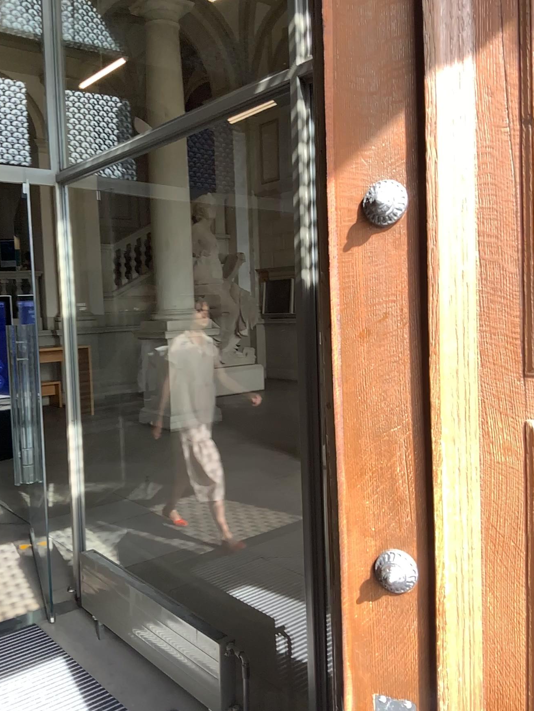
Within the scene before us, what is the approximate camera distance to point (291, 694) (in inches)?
106

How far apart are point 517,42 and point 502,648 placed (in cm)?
80

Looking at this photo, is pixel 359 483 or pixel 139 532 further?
pixel 139 532

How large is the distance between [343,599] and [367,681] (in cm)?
12

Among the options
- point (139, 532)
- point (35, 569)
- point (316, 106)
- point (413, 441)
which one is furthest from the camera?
point (139, 532)

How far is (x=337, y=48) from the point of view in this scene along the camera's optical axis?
894 mm

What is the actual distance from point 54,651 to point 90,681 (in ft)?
1.18

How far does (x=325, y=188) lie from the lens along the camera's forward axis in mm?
952

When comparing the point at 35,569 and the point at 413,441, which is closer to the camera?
the point at 413,441

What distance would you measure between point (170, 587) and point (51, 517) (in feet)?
7.63

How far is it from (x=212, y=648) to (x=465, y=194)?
215cm

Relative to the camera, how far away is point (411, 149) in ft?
2.86

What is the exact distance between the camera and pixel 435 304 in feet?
2.84

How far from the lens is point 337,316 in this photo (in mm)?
938

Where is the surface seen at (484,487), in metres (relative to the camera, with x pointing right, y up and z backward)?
(0.29, -0.18, -0.89)

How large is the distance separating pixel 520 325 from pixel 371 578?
16.6 inches

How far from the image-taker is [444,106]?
2.76ft

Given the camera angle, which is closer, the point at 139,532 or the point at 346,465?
the point at 346,465

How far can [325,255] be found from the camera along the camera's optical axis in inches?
38.2

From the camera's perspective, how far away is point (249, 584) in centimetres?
380

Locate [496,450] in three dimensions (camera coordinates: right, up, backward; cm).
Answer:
(31, -13, -88)

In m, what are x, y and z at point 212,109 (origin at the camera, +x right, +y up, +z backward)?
(-0.20, 0.89, -2.33)

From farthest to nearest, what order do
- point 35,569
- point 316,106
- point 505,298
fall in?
point 35,569
point 316,106
point 505,298
